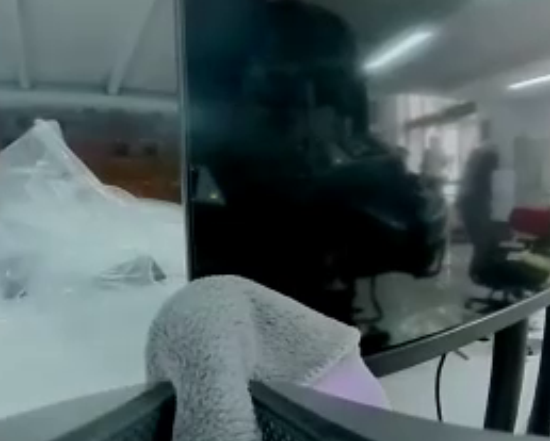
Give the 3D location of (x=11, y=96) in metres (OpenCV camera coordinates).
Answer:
(-0.527, -0.264, 0.506)

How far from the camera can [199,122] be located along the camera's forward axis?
116mm

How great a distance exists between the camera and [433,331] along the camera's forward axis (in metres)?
0.171

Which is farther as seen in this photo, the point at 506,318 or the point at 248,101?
the point at 506,318

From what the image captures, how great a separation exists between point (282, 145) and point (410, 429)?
0.346ft

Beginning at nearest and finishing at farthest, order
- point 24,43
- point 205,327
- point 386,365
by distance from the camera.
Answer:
point 205,327, point 386,365, point 24,43

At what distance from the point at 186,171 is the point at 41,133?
0.655 feet

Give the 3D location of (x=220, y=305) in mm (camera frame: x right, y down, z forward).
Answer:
(-19, 31, 112)

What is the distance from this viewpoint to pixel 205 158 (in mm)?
117

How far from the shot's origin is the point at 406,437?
70 mm

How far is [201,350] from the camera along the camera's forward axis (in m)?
0.102

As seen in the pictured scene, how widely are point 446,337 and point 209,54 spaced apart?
189mm

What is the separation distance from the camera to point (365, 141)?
0.148m

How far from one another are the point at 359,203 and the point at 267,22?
88mm

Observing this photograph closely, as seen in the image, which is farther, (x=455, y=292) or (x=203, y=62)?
(x=455, y=292)

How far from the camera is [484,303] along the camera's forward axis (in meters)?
0.193

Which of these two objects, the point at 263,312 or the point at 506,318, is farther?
the point at 506,318

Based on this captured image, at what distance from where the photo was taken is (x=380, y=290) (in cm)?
15.4

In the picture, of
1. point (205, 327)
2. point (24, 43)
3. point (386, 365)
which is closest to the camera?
point (205, 327)

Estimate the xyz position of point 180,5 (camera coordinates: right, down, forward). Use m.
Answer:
(-0.034, -0.086, 0.111)

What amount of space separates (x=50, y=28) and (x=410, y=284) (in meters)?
0.576

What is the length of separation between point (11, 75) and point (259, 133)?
25.57 inches

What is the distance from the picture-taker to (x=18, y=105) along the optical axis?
20.79 inches
